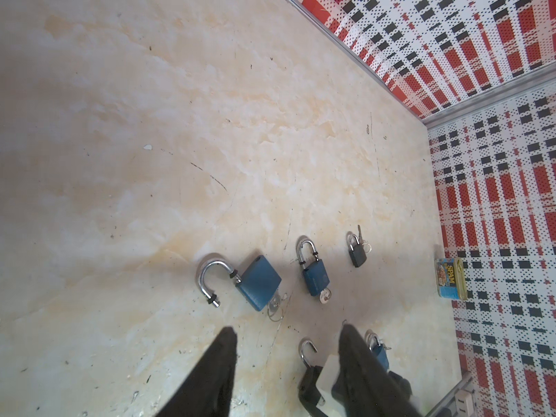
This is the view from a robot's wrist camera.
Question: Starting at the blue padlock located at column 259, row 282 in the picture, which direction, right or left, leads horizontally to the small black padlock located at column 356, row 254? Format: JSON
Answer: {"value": "right"}

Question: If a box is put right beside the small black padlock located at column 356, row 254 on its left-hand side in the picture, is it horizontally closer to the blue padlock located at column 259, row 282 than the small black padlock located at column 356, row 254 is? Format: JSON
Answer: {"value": "yes"}

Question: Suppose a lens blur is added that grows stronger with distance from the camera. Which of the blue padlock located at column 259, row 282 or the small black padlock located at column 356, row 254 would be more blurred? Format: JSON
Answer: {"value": "the small black padlock"}

